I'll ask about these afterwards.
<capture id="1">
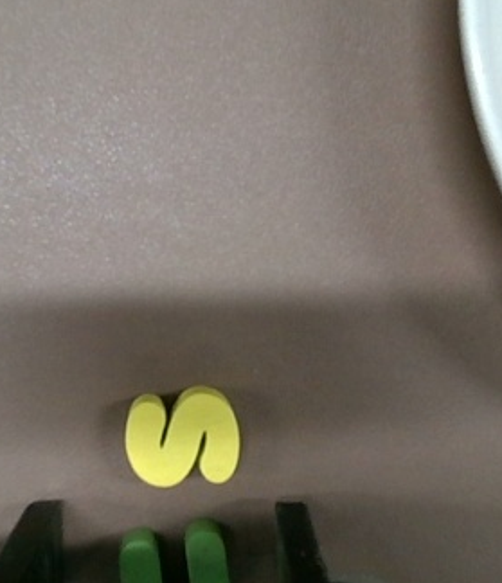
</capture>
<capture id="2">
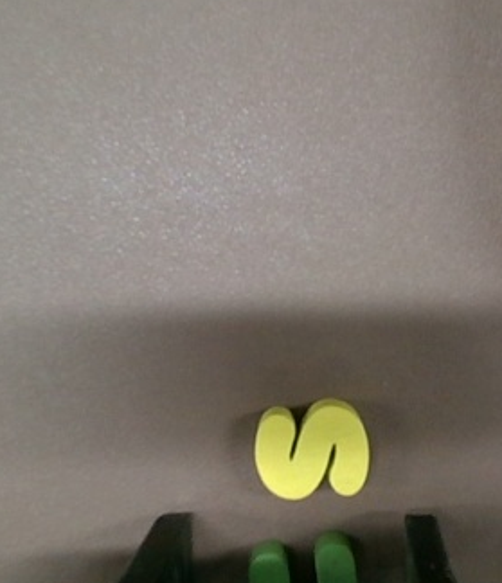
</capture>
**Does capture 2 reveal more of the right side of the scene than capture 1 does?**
No

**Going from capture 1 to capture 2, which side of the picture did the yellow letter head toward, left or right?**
Right

